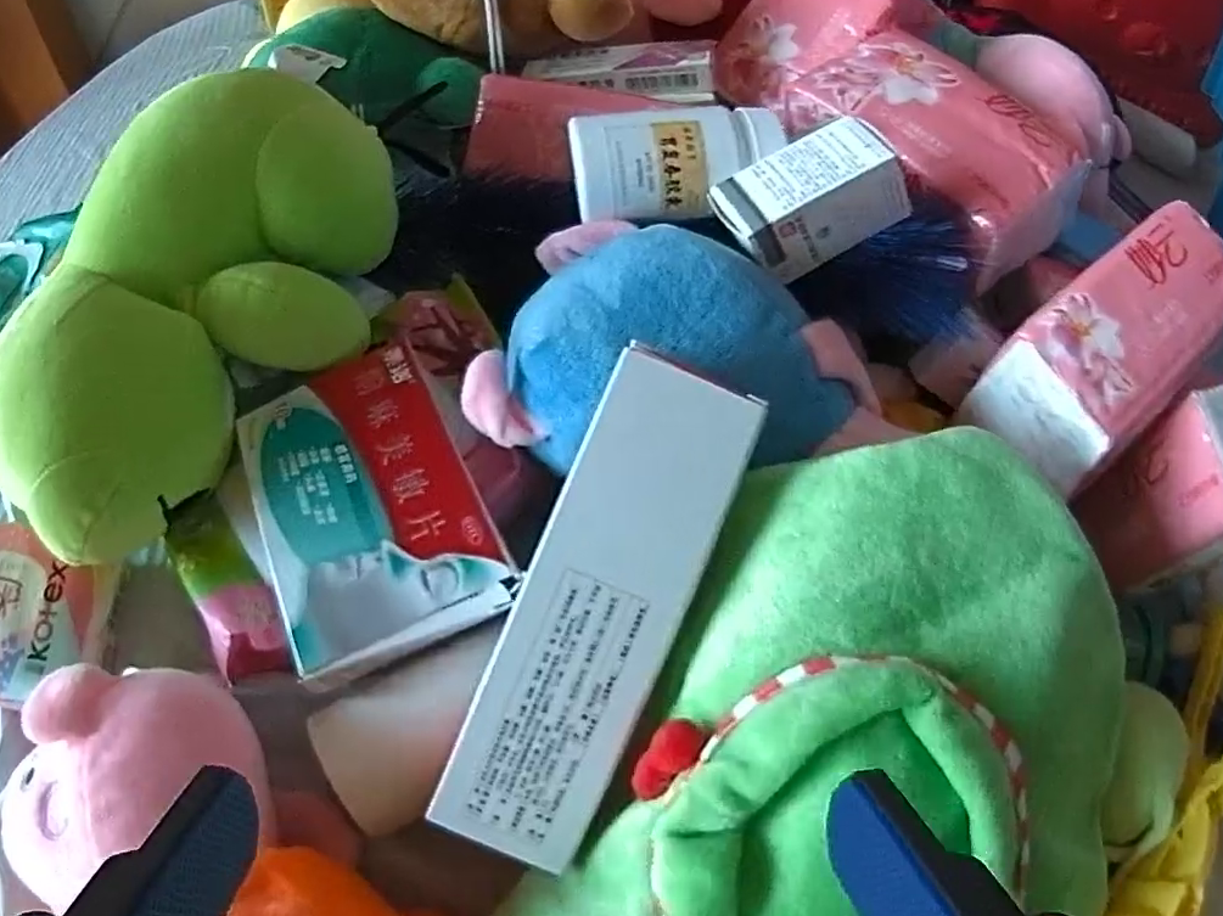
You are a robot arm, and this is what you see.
[request] Were the photo reflected across its vertical midline, where would the plush green hat end up, left or right?
[reply] left
[request] A hand reaching in from which edge of the photo is more likely to knock the plush green hat, left or right?
[reply] right
